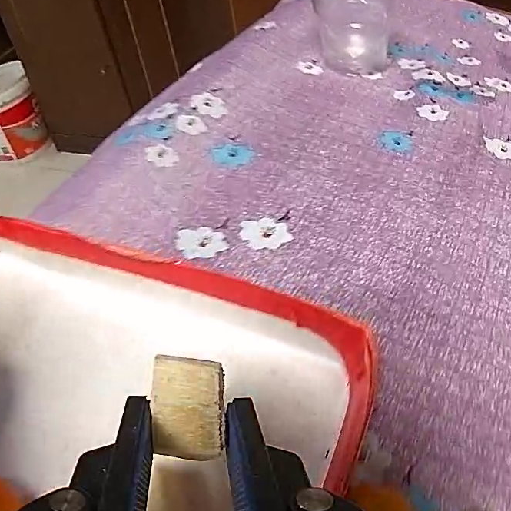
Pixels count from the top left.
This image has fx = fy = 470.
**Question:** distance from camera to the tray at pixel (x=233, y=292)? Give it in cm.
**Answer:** The depth is 18.3 cm.

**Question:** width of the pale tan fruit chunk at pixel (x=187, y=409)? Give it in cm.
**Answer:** About 1.8 cm.

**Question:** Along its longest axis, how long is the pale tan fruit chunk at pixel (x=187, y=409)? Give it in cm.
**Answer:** Maybe 2.6 cm.

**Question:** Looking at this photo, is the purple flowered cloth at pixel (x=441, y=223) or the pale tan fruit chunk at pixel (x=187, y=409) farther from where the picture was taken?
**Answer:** The purple flowered cloth is further.

